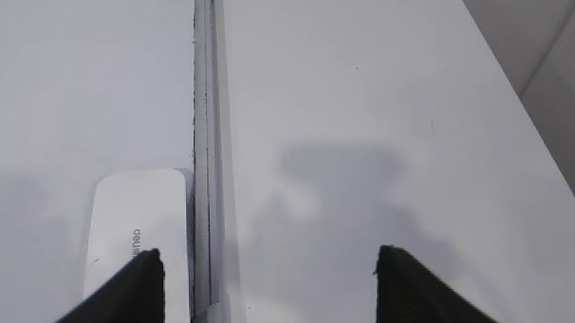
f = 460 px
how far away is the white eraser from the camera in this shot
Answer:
Somewhere near 306 mm.
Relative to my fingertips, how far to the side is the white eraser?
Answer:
82 mm left, more or less.
